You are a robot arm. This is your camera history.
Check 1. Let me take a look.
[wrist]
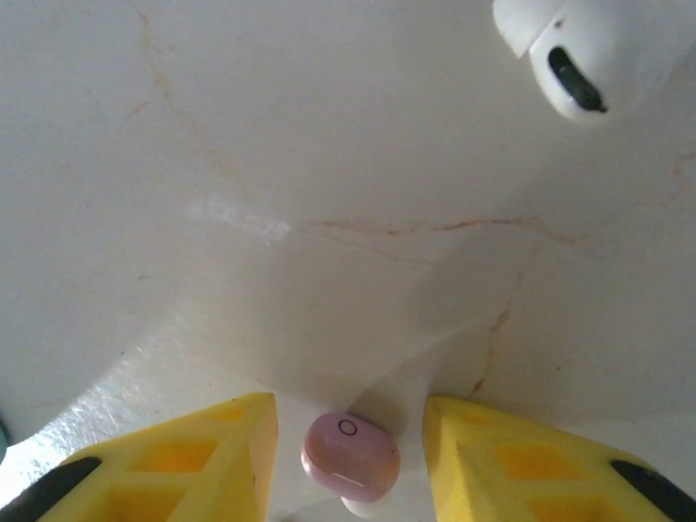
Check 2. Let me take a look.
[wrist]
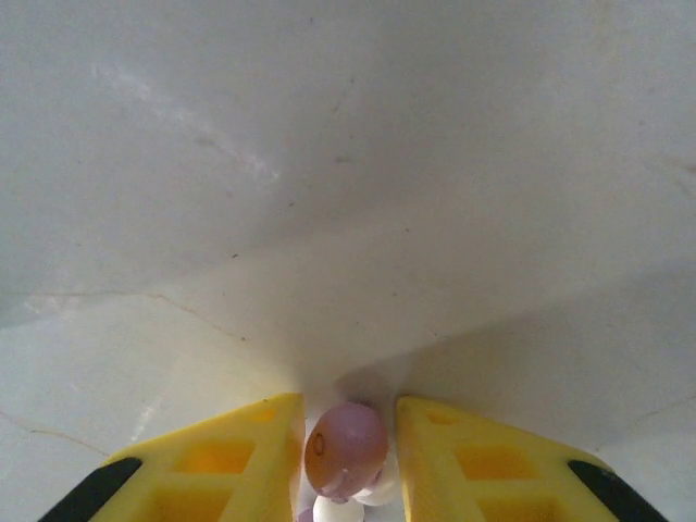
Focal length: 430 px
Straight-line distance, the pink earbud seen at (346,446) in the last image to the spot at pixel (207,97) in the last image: 0.064 meters.
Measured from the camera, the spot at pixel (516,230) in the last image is 0.065 meters away.
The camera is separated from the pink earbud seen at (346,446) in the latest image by 0.078 meters.
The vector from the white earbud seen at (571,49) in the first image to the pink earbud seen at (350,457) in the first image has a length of 0.081 meters.
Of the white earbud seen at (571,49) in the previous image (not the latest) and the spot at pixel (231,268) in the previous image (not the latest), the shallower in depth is the white earbud seen at (571,49) in the previous image (not the latest).
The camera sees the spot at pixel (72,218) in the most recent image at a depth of 0.077 meters.
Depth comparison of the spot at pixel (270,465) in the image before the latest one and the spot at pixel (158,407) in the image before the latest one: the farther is the spot at pixel (158,407) in the image before the latest one.
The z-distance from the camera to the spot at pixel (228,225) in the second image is 0.073 meters.
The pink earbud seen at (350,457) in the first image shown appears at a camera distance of 0.089 meters.
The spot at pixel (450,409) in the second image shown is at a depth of 0.081 meters.
